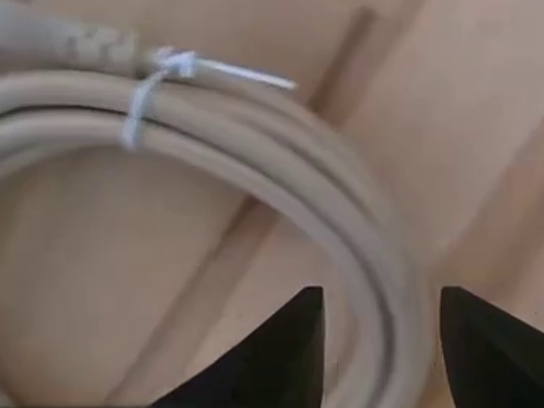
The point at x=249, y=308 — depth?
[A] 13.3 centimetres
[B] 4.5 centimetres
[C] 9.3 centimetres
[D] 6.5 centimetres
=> [A] 13.3 centimetres
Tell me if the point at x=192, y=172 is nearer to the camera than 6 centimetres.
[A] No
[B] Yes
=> [A] No
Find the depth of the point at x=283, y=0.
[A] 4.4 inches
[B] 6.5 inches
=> [A] 4.4 inches
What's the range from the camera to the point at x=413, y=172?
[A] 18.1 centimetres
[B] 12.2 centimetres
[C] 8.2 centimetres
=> [B] 12.2 centimetres
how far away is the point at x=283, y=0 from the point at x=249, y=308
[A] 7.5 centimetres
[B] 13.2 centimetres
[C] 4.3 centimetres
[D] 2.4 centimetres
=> [A] 7.5 centimetres
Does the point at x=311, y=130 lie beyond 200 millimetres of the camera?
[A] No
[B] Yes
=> [A] No
